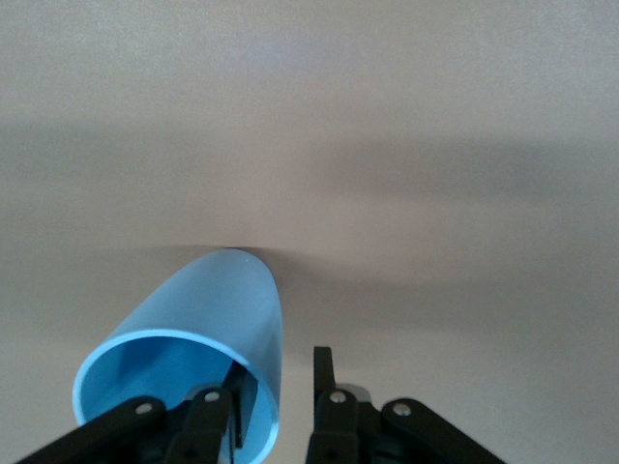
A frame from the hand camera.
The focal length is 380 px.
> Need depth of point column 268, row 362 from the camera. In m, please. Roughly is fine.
0.14m
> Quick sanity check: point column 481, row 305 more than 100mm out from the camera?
Yes
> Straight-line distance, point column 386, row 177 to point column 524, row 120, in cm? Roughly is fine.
8cm
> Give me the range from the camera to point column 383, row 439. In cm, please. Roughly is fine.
11cm
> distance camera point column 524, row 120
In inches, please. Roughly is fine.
8in
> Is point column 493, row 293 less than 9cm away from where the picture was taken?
No
